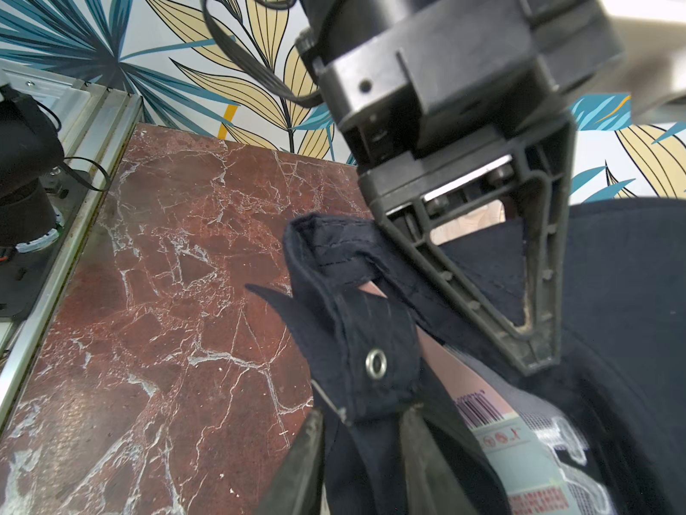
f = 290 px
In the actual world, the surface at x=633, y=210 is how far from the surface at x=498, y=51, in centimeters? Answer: 8.1
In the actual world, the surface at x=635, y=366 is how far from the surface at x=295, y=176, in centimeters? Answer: 52.9
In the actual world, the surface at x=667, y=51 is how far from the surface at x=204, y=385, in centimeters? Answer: 38.2
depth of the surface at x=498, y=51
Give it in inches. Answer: 2.4
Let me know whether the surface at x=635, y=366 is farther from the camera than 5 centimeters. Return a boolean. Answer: True
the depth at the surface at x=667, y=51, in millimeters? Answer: 85
